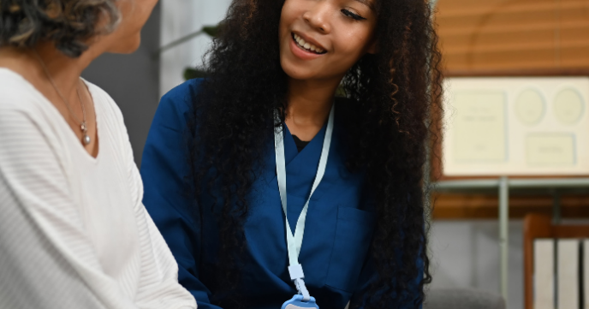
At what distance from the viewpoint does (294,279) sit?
59.1 inches

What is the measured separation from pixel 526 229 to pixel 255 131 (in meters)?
1.47

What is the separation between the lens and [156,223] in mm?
1506

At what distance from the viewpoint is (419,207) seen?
164 centimetres

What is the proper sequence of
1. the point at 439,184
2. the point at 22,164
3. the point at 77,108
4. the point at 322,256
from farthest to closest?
the point at 439,184 > the point at 322,256 > the point at 77,108 > the point at 22,164

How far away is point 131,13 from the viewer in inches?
41.9

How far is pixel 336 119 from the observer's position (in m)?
1.70

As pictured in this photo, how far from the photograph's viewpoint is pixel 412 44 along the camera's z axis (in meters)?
1.66

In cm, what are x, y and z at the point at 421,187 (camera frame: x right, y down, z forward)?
(25, 7, 166)

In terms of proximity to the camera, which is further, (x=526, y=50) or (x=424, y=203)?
(x=526, y=50)

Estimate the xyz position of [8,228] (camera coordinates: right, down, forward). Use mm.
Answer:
(-303, 79, 895)

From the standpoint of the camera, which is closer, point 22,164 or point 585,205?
point 22,164

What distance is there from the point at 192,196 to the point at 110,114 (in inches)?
14.5

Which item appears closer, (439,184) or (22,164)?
(22,164)

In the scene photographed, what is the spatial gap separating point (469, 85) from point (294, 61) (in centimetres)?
146

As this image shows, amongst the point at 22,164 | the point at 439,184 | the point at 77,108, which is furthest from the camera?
the point at 439,184

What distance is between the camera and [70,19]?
972 millimetres

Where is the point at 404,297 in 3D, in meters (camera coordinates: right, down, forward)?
(0.21, 0.27, 1.57)

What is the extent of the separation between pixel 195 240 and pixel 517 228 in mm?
1851

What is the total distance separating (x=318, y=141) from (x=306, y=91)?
0.36 feet

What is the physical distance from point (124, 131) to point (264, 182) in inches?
15.9

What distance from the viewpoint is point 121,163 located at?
3.82ft

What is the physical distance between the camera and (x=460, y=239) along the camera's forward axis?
3.17 m
